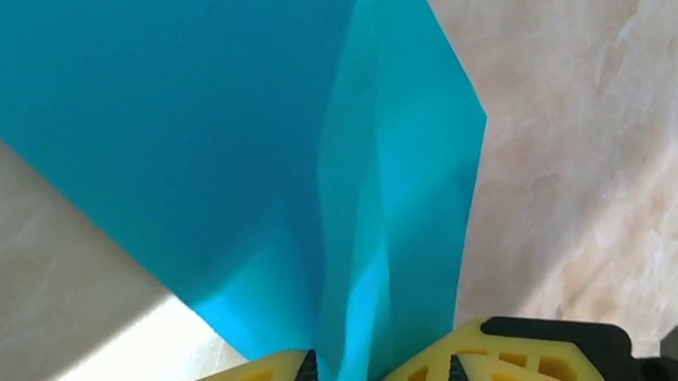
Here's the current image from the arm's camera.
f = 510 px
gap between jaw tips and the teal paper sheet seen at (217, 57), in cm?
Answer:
7.1cm
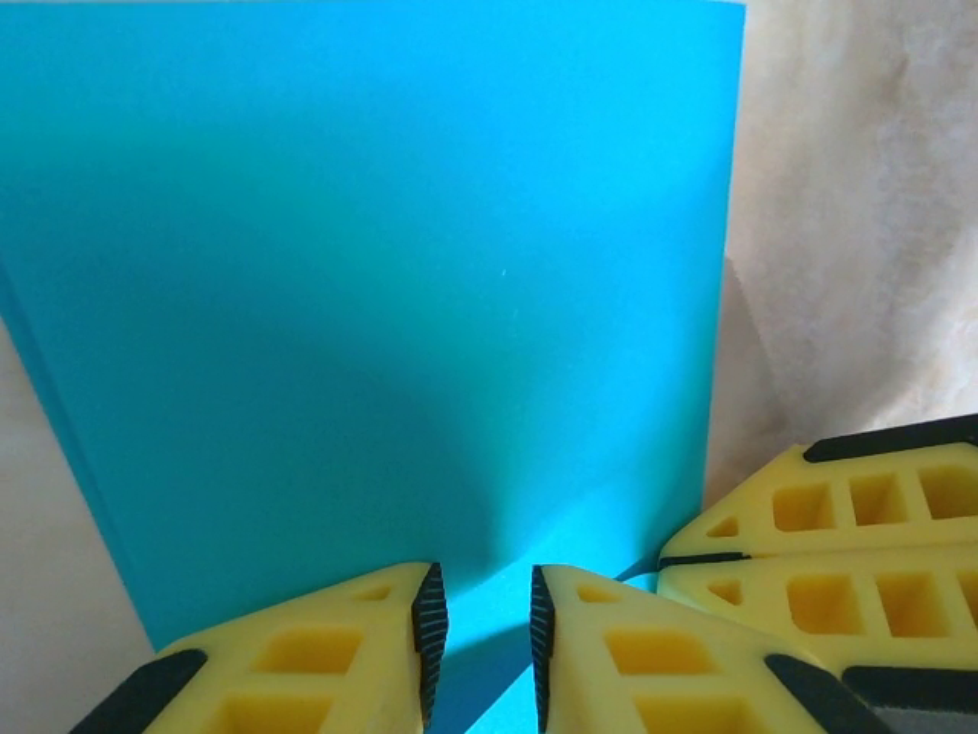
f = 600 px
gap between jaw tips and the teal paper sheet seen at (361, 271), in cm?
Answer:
5.3cm
